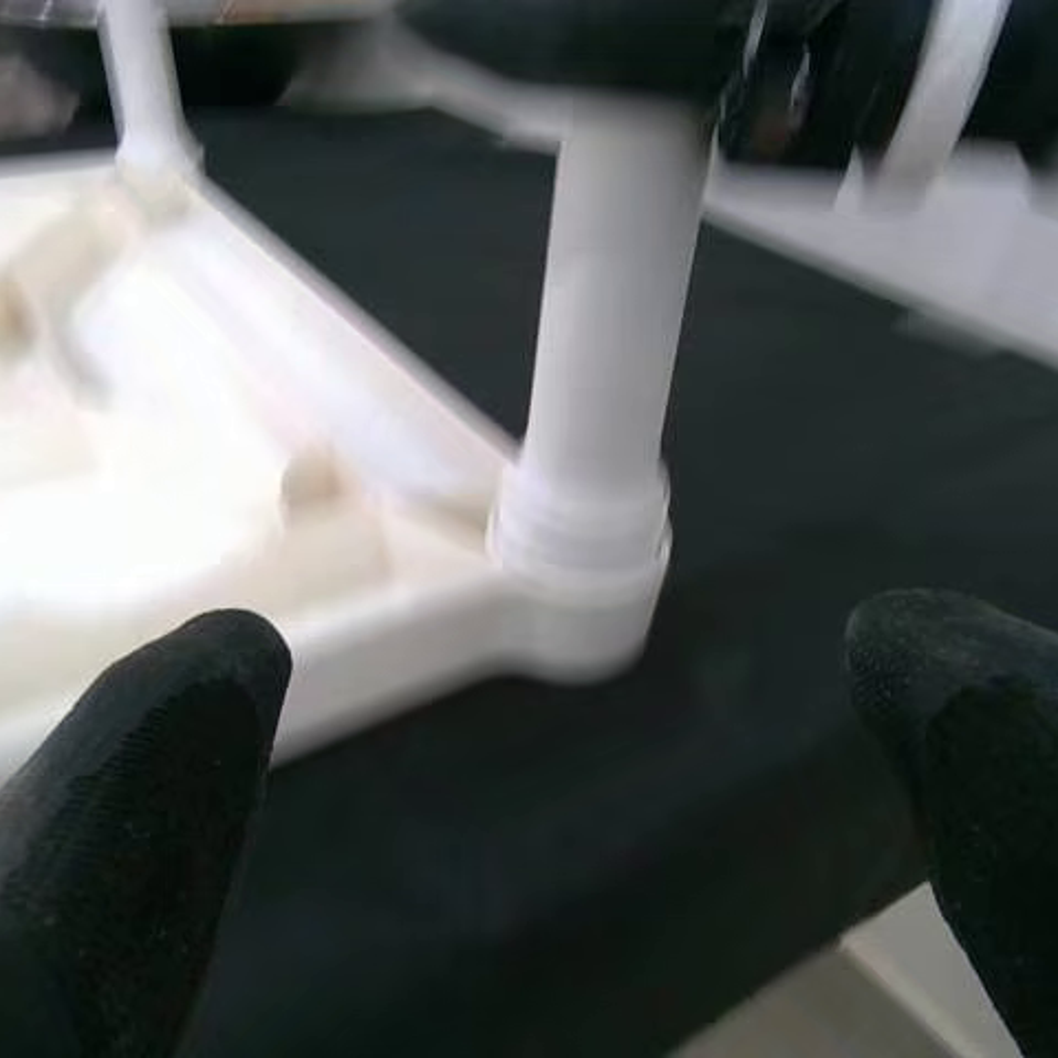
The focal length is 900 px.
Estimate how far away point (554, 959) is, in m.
0.202
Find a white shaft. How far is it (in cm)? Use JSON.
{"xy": [583, 508], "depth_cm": 22.6}
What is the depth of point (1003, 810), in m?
0.073
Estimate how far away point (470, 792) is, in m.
0.226
